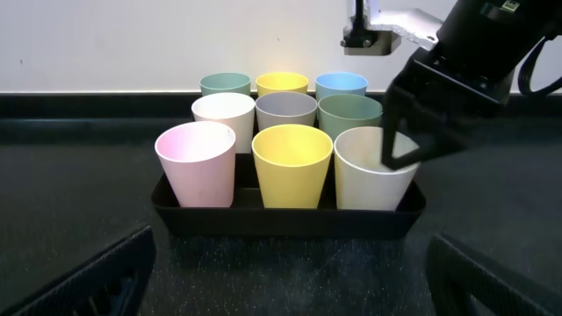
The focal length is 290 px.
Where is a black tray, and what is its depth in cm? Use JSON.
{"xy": [290, 222], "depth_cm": 27.6}
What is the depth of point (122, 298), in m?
0.084
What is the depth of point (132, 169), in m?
0.394
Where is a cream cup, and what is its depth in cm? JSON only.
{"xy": [369, 185], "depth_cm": 25.9}
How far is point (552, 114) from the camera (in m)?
0.494
